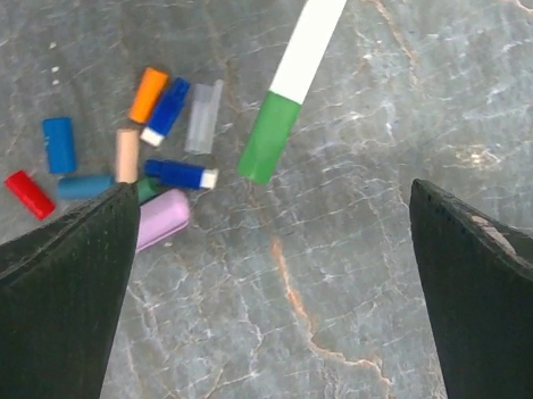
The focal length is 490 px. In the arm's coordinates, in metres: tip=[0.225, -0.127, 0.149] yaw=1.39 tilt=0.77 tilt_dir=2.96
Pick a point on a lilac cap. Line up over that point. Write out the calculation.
Lilac cap: pixel (166, 210)
Going straight down, the gripper lands at: (273, 182)
Gap right in the picture ≈ -0.061 m
Gap up in the picture ≈ -0.038 m
Picture right, in the arm's axes = (cos(yaw), sin(yaw)) = (cos(1.39), sin(1.39)) = (0.180, 0.984)
Picture up, in the arm's axes = (-sin(yaw), cos(yaw)) = (-0.984, 0.180)
Move = gap right × picture right + gap up × picture up = -0.061 × (0.180, 0.984) + (-0.038) × (-0.984, 0.180) = (0.026, -0.067) m
New position = tip + move = (0.225, -0.127) + (0.026, -0.067) = (0.251, -0.194) m
Length of the move = √(0.026² + (-0.067)²) = 0.072 m
Lined up already (within 0.02 m)? 0.072 ≥ 0.02, so no
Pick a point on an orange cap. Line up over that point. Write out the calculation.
Orange cap: pixel (156, 79)
Going straight down, the gripper lands at: (273, 182)
Gap right in the picture ≈ -0.067 m
Gap up in the picture ≈ 0.035 m
Picture right, in the arm's axes = (cos(yaw), sin(yaw)) = (cos(1.39), sin(1.39)) = (0.180, 0.984)
Picture up, in the arm's axes = (-sin(yaw), cos(yaw)) = (-0.984, 0.180)
Move = gap right × picture right + gap up × picture up = -0.067 × (0.180, 0.984) + 0.035 × (-0.984, 0.180) = (-0.047, -0.060) m
New position = tip + move = (0.225, -0.127) + (-0.047, -0.060) = (0.178, -0.187) m
Length of the move = √((-0.047)² + (-0.060)²) = 0.076 m
Lined up already (within 0.02 m)? 0.076 ≥ 0.02, so no
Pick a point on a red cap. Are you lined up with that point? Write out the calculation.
Red cap: pixel (18, 182)
Going straight down, the gripper lands at: (273, 182)
Gap right in the picture ≈ -0.147 m
Gap up in the picture ≈ -0.023 m
Picture right, in the arm's axes = (cos(yaw), sin(yaw)) = (cos(1.39), sin(1.39)) = (0.180, 0.984)
Picture up, in the arm's axes = (-sin(yaw), cos(yaw)) = (-0.984, 0.180)
Move = gap right × picture right + gap up × picture up = -0.147 × (0.180, 0.984) + (-0.023) × (-0.984, 0.180) = (-0.004, -0.149) m
New position = tip + move = (0.225, -0.127) + (-0.004, -0.149) = (0.221, -0.276) m
Length of the move = √((-0.004)² + (-0.149)²) = 0.149 m
Lined up (within 0.02 m)? 0.149 ≥ 0.02, so no
